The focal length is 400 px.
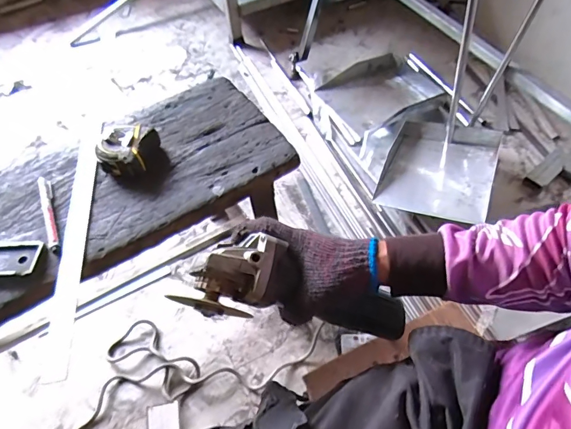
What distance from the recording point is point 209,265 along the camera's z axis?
15.26 inches

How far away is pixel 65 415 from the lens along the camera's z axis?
2.476 ft

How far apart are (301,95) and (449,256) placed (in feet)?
3.256

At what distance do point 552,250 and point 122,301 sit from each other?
81.3 centimetres

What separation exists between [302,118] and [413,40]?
600 mm

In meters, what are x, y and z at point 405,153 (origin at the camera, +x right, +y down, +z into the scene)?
(0.322, -0.163, 1.073)

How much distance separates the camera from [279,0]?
1455 mm

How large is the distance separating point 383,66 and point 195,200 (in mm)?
974

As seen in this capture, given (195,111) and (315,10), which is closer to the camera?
(195,111)

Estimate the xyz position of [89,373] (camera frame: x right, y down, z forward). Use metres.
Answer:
(-0.389, 0.314, 0.793)

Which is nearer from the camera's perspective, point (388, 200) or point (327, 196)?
point (388, 200)

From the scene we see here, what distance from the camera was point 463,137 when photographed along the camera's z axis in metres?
1.069

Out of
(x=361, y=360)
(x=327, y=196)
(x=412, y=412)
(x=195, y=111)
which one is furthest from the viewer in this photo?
(x=327, y=196)

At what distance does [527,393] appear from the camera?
0.312 meters

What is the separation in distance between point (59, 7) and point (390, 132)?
1494 mm

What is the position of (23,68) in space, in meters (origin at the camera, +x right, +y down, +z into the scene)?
(-0.945, -0.526, 1.445)

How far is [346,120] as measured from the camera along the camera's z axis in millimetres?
1164

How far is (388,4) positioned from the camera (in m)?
1.494

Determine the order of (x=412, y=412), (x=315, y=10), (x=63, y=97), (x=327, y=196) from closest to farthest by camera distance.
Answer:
(x=412, y=412)
(x=327, y=196)
(x=315, y=10)
(x=63, y=97)

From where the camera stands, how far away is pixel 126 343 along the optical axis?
2.715 ft

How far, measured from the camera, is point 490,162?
99.6cm

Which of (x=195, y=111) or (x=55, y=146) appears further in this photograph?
(x=55, y=146)

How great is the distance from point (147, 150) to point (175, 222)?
0.118 m
